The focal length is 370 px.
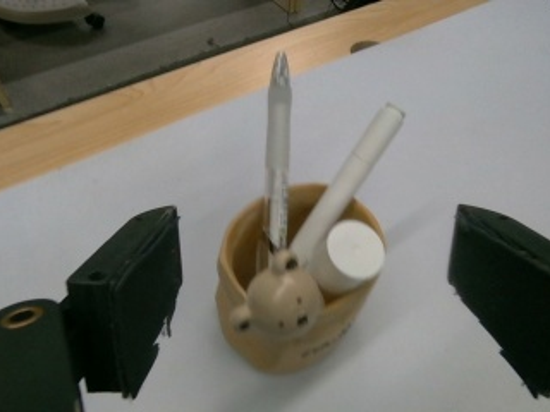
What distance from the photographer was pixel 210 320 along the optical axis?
22.8 centimetres

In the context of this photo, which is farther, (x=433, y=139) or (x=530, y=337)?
(x=433, y=139)

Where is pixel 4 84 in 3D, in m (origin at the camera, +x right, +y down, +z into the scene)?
(-0.965, -0.433, 1.321)

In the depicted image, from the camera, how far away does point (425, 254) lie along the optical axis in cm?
25.9

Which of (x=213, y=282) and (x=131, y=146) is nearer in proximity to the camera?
(x=213, y=282)

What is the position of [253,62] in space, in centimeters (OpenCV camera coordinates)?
(-2.4, -16.0, 41.4)

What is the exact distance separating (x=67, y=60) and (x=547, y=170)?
5.214 ft

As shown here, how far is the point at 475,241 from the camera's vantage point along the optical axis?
0.268 feet

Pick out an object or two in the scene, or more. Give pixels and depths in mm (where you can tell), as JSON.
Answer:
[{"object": "thicker white marker", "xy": [349, 175], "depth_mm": 173}, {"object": "short white cylinder", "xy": [348, 254], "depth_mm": 146}, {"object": "slim silver-white pen", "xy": [279, 146]}]

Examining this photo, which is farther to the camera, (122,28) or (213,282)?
(122,28)

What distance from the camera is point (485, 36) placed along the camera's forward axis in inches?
16.52

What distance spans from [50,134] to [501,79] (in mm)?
442

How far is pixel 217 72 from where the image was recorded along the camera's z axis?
1.317 ft

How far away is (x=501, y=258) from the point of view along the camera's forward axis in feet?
0.24

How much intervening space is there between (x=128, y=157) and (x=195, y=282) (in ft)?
0.42

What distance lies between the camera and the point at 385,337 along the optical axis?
0.23 meters

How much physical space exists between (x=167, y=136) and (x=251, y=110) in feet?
0.26

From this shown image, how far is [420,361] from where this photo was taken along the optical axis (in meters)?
0.22
